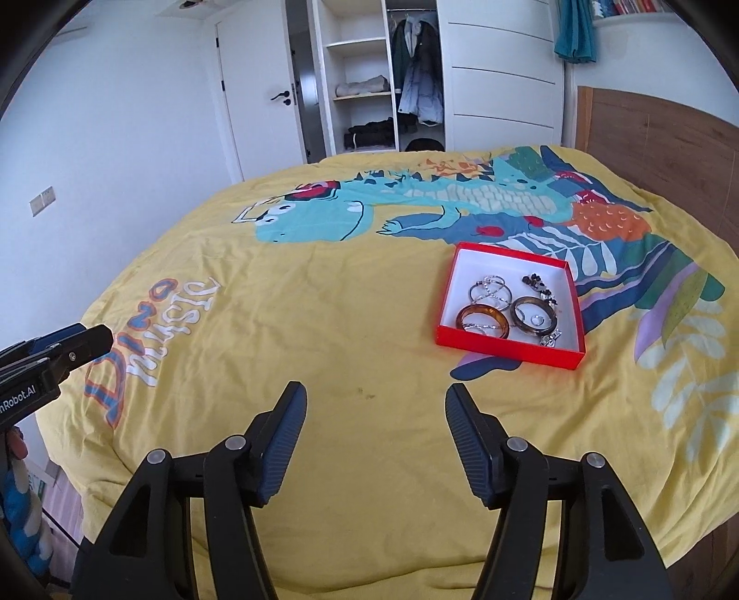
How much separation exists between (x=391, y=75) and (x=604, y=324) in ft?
5.399

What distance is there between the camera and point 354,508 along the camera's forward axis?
224 millimetres

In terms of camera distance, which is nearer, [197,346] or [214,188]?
[197,346]

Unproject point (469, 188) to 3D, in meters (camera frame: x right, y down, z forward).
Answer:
(0.282, -0.384, 0.771)

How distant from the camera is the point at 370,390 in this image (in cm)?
32.5

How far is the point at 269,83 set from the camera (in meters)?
1.405

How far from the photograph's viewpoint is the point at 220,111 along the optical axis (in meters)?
1.711

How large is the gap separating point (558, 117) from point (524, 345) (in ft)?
5.638

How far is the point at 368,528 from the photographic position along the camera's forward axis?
8.24 inches

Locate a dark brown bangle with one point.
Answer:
(532, 314)

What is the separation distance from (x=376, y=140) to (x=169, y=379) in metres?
1.709

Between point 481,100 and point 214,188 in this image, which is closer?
point 481,100

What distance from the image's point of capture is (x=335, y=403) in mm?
316

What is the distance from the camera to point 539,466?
6.1 cm

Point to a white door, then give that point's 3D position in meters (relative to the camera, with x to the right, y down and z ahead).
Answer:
(263,97), at (-0.816, -1.583, 1.504)

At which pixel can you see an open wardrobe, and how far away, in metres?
(370,79), 1.396 metres

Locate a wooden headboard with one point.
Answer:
(656, 139)

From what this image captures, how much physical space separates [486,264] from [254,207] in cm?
77.4

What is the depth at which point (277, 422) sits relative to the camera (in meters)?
0.084

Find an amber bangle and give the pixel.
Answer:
[483,322]

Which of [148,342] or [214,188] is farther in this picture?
[214,188]

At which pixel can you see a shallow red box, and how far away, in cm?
[508,347], 32.9 cm

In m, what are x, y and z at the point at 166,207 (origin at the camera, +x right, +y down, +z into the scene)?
(-1.474, -0.755, 1.499)
